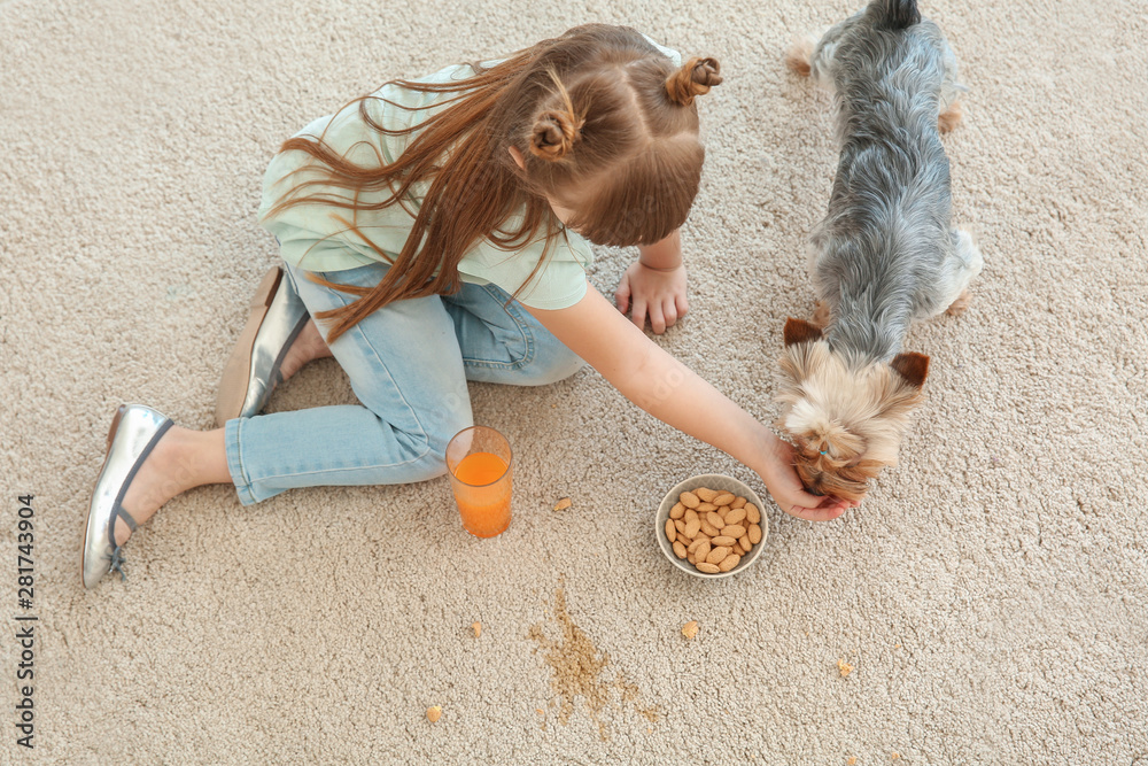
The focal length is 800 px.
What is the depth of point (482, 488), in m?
1.173
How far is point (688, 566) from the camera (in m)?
1.208
